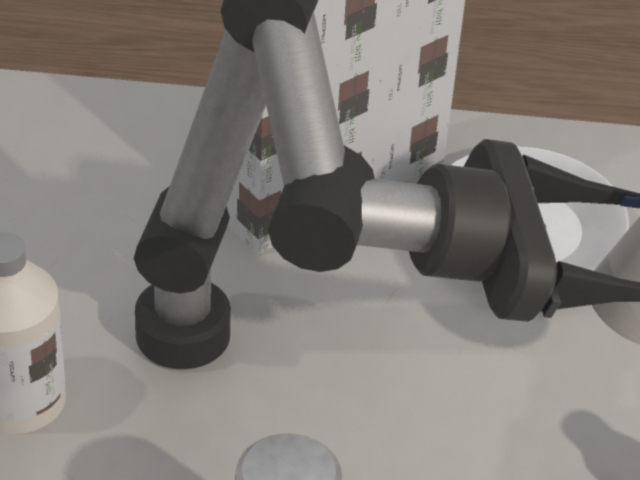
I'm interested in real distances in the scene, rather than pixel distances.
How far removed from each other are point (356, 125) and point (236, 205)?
0.375ft

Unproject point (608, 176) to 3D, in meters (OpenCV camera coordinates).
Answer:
(0.245, -0.054, 1.471)

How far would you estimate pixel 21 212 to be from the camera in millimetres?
1402

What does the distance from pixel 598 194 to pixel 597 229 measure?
10.11 inches

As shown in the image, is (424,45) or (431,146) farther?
(431,146)

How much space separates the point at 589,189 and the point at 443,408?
21.8cm

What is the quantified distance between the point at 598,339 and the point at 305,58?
0.403 meters

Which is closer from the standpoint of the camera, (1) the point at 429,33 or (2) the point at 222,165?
(2) the point at 222,165

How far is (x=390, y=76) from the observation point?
1.353 meters

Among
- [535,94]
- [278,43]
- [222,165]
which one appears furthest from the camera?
[535,94]

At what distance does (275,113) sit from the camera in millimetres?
1054

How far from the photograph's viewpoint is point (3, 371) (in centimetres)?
118.8

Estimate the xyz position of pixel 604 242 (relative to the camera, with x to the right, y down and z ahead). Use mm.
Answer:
(228, 2, 1390)

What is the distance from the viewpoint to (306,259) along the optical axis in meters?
1.053

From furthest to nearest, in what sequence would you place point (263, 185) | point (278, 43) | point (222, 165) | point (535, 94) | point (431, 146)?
point (535, 94)
point (431, 146)
point (263, 185)
point (222, 165)
point (278, 43)

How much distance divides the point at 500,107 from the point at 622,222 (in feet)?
4.936

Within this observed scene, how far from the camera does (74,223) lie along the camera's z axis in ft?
4.578

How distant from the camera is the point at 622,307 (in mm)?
1146

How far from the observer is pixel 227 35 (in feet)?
3.590

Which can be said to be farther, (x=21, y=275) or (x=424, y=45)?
(x=424, y=45)

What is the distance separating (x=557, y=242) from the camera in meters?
1.401

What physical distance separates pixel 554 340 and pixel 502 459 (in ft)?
0.423

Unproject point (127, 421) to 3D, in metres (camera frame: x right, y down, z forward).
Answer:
(-0.139, 0.131, 1.247)
